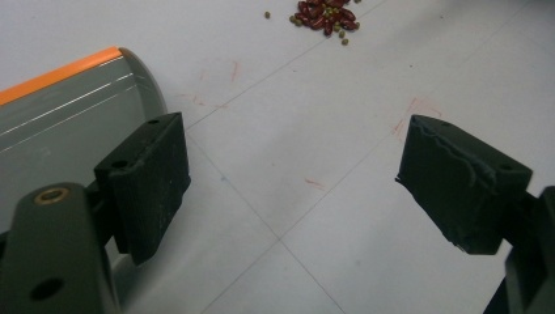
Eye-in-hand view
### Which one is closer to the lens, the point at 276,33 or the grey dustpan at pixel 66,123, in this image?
The grey dustpan at pixel 66,123.

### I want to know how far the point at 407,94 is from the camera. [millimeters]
Approx. 221 mm.

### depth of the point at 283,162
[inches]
Approx. 7.2 in.

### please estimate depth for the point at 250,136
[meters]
Approx. 0.189 m.

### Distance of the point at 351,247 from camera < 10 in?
Yes.

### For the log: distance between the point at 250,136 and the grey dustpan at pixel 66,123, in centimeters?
Approx. 11.6 cm.

